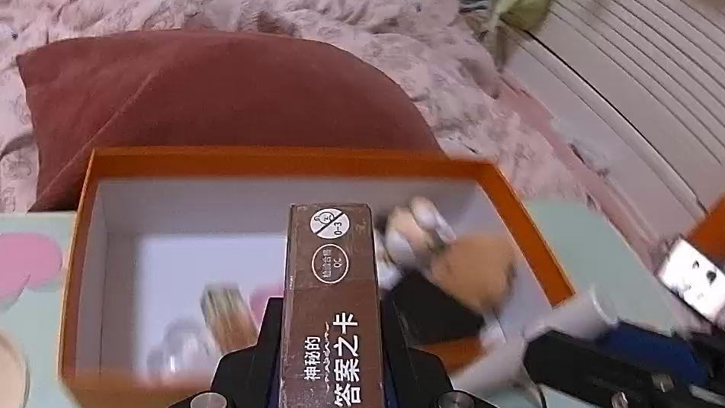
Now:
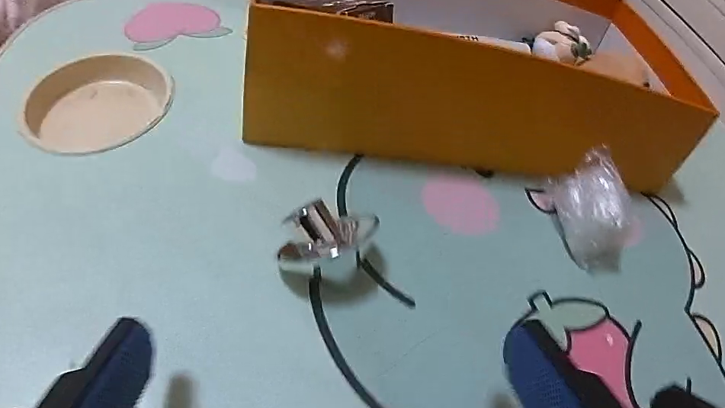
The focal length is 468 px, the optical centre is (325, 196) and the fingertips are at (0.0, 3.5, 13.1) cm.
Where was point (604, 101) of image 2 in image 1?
[450, 344]
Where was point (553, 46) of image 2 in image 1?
[406, 243]
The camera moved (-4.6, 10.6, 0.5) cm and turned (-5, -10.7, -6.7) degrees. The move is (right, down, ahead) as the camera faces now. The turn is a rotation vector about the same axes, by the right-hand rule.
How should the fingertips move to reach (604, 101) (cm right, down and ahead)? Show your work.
In image 1: (450, 344)
Lens distortion: too large to triangulate
Depth: about 17.6 cm
Right of the camera: about 12.2 cm
Down from the camera: about -4.2 cm
From the fingertips = (right, down, depth) - fingertips = (12.2, -4.2, 17.6) - (0.0, 3.5, 13.1) = (12.2, -7.7, 4.5) cm
Between the fingers? no
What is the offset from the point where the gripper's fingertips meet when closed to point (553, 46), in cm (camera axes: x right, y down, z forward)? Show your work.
In image 1: (406, 243)
Lens distortion: too large to triangulate
Depth: about 26.3 cm
Right of the camera: about 14.6 cm
Down from the camera: about -9.6 cm
From the fingertips = (right, down, depth) - fingertips = (14.6, -9.6, 26.3) - (0.0, 3.5, 13.1) = (14.6, -13.1, 13.2) cm
Between the fingers? no
